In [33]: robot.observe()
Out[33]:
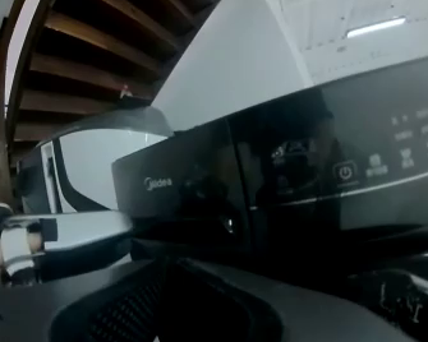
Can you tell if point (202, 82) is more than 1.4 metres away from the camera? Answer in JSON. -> {"result": true}
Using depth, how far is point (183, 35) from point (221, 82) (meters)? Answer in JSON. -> {"result_m": 0.67}
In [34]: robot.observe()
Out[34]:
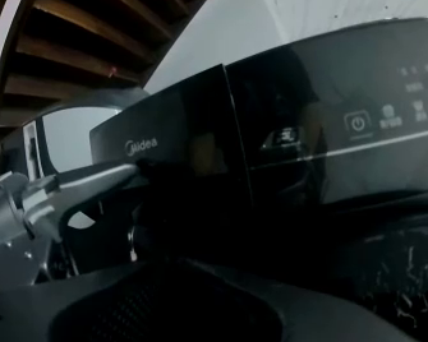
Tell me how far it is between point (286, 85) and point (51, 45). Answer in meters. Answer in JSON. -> {"result_m": 1.53}
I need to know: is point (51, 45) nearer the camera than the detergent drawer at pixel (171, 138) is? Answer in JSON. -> {"result": false}
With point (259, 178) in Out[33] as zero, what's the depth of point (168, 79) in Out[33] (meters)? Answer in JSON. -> {"result_m": 1.66}
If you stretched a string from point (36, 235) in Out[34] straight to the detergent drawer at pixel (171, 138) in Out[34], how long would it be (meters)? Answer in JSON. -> {"result_m": 0.14}
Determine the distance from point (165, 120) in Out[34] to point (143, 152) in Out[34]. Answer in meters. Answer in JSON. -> {"result_m": 0.04}
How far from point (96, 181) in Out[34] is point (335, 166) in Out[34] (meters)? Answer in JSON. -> {"result_m": 0.19}
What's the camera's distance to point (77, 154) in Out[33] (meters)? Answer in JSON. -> {"result_m": 0.49}
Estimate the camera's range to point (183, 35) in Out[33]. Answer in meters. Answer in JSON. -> {"result_m": 1.70}
